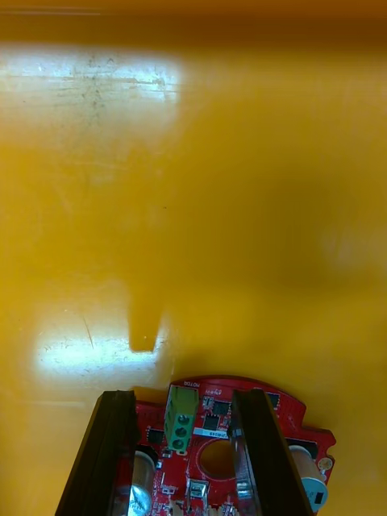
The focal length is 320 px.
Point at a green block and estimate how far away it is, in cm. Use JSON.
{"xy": [182, 411], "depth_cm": 11.2}
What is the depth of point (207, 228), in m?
0.099
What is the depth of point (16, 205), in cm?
9.7
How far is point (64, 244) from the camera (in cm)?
10.2
